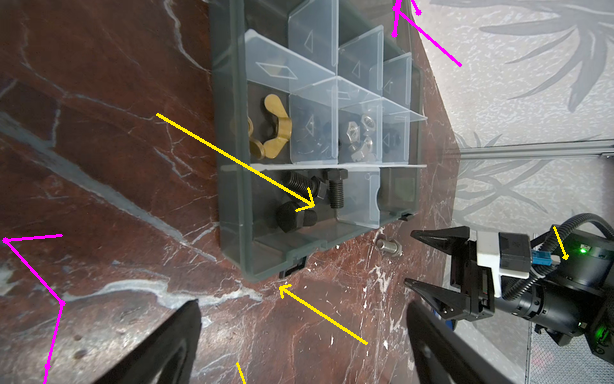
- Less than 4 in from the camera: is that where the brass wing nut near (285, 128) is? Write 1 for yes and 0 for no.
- 0
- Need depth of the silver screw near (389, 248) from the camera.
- Depth: 13.8 in.
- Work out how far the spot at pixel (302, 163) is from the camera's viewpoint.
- Around 7.6 in.
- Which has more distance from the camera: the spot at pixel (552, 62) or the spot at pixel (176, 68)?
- It's the spot at pixel (552, 62).
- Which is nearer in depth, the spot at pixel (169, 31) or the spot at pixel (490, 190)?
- The spot at pixel (169, 31).
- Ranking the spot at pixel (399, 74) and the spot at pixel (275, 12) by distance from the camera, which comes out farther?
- That's the spot at pixel (399, 74).
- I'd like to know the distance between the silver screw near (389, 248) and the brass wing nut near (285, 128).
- Best guess: 10.4 in.
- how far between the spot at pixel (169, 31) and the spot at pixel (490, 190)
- Estimated: 37.1 in.
